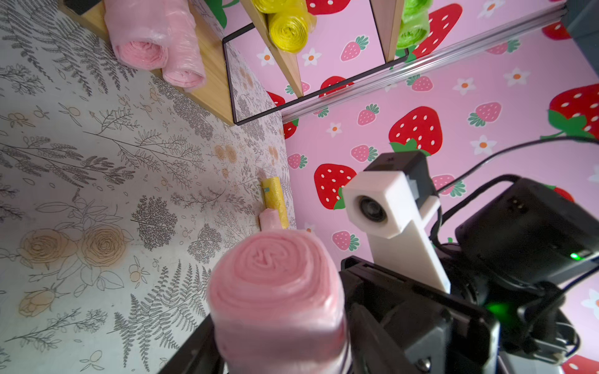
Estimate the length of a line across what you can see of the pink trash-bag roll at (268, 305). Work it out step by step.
Actual span ≈ 4.5 cm
Endpoints: (210, 312), (343, 297)
Apparent span = √((343 - 210)² + (312 - 297)²) = 134 px
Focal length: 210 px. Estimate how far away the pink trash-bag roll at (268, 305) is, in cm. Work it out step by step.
Depth = focal length · actual span / apparent span = 210 · 4.5 / 134 = 7.1 cm
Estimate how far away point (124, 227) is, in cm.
22.4
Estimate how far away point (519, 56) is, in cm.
65.4
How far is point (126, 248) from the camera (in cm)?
22.1
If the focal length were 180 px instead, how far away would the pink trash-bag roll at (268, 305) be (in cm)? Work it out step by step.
Depth = focal length · actual span / apparent span = 180 · 4.5 / 134 = 6.0 cm
